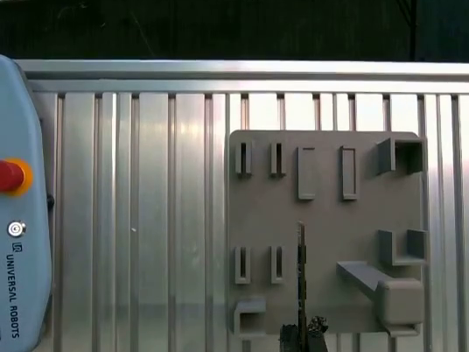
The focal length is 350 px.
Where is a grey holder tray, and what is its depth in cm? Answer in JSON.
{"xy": [348, 184], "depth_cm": 36.5}
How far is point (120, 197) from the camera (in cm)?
36.9
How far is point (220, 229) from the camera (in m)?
0.37
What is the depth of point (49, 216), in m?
0.36
